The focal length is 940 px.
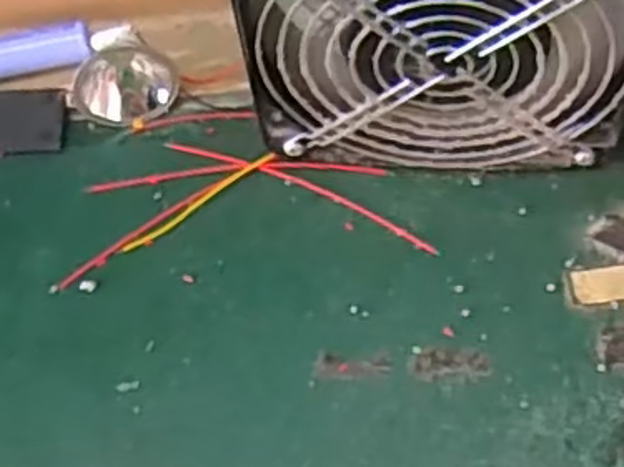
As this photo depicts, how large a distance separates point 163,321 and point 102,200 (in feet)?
0.21

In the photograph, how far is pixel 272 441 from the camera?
0.36 metres

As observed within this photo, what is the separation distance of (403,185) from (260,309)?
0.268ft

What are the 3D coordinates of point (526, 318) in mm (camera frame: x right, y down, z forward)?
(85, 34, 370)

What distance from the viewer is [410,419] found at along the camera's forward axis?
35.6 cm

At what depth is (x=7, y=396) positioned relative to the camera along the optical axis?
379mm

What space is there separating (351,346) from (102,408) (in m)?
0.10

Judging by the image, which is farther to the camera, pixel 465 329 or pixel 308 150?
pixel 308 150

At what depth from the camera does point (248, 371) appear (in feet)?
1.23

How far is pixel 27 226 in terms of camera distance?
413mm

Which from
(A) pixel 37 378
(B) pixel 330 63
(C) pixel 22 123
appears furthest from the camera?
(C) pixel 22 123

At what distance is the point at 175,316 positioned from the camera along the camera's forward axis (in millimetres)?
389

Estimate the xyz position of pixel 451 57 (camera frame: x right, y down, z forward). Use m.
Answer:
(0.051, -0.064, 0.336)

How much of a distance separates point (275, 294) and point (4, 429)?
4.41 inches

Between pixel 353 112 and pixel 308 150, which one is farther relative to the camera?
pixel 308 150

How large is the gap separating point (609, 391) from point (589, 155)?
99 millimetres

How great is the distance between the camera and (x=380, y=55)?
340 millimetres

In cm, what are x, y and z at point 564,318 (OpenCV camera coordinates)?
(10.0, 3.4, 36.8)

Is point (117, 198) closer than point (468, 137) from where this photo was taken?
No

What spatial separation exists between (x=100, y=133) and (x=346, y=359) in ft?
0.52

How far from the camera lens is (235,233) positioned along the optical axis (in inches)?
15.88

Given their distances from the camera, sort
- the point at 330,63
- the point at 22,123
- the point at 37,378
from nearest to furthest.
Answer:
the point at 330,63 < the point at 37,378 < the point at 22,123

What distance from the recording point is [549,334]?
1.201ft
